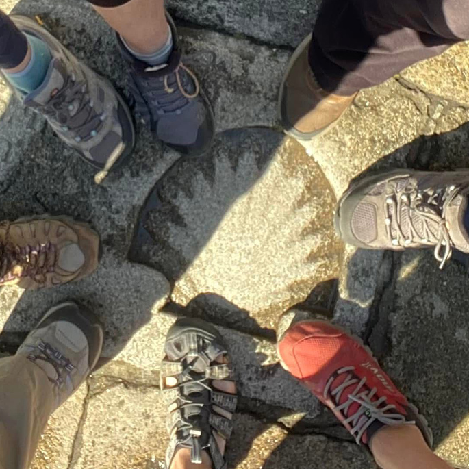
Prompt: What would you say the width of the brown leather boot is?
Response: ~4.5 inches

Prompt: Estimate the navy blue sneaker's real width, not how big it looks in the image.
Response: ~3.9 inches

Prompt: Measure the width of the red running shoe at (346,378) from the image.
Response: ~4.1 inches

